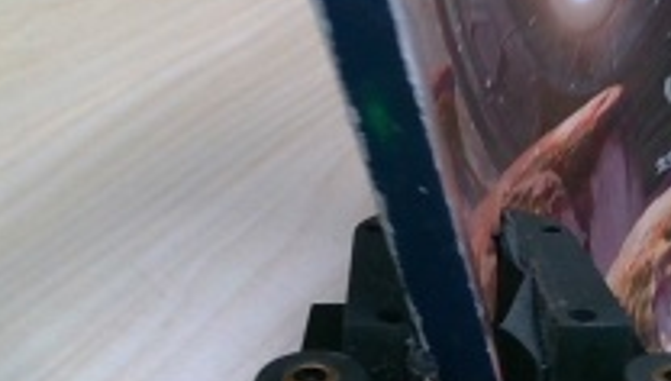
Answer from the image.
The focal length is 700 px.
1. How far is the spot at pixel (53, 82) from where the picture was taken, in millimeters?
324 mm.
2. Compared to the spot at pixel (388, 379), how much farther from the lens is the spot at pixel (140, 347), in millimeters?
150 mm.
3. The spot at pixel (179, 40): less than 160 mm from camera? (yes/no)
No.
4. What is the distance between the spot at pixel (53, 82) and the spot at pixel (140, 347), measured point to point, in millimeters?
148 mm.
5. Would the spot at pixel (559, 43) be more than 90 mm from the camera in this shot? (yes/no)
Yes.
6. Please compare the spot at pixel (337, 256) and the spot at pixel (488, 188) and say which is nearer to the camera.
The spot at pixel (488, 188).
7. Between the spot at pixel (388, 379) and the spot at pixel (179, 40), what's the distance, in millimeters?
297 mm.
